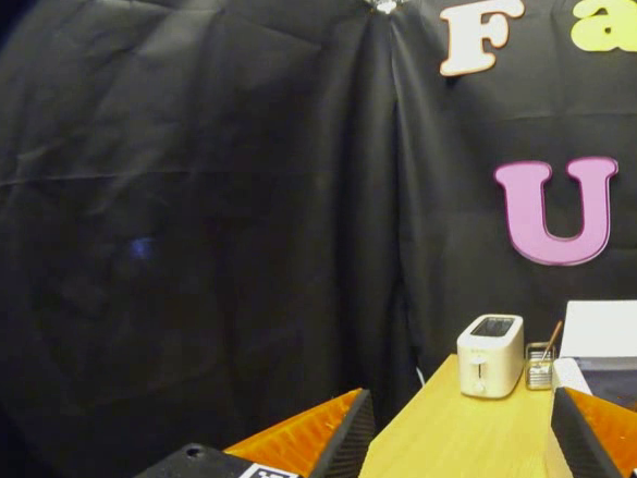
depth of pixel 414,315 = 975 mm
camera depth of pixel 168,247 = 541 mm
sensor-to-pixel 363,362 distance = 889 mm
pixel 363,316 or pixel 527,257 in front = pixel 527,257
